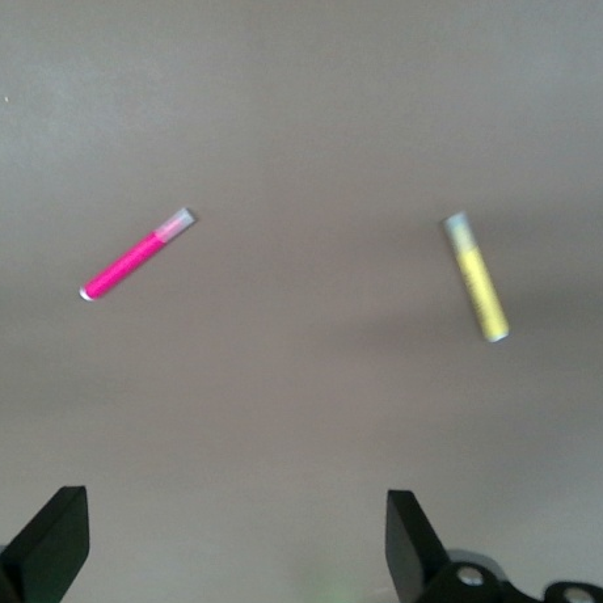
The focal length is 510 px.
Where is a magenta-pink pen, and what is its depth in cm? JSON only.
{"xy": [184, 219], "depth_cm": 46.5}
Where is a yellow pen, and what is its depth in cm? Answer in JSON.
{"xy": [469, 258], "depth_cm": 47.4}
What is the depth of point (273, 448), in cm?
54.8
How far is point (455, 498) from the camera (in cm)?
56.5
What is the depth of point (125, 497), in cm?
57.1
